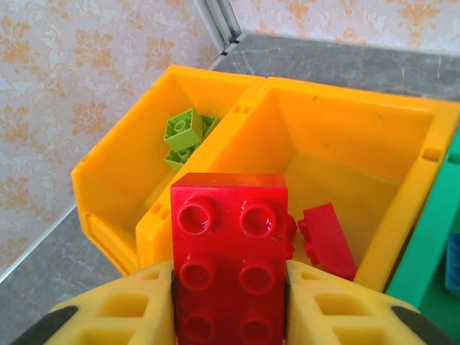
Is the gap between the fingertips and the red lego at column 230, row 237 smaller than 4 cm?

Yes

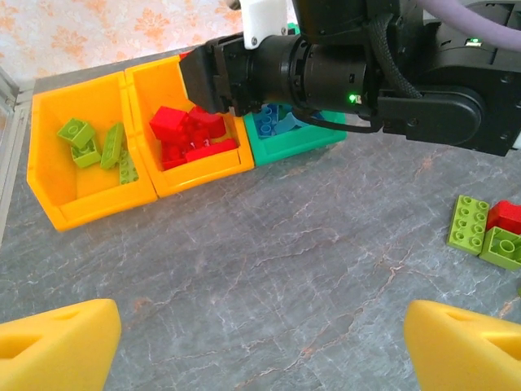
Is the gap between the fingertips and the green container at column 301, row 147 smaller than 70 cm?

Yes

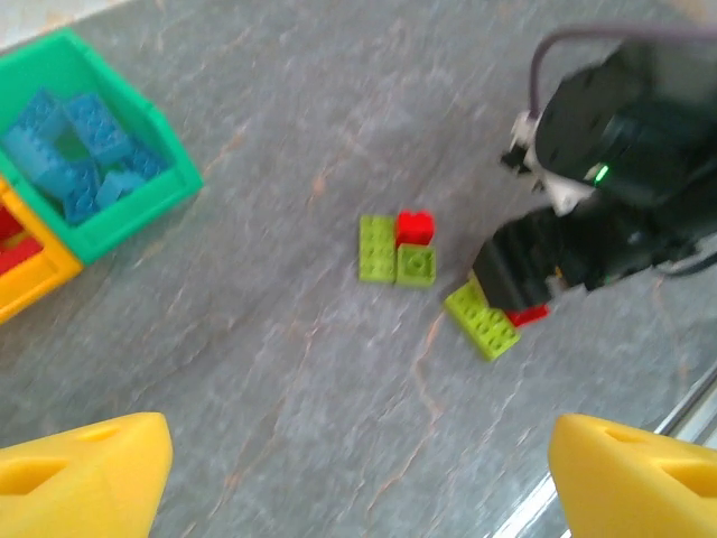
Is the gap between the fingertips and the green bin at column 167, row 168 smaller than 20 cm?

No

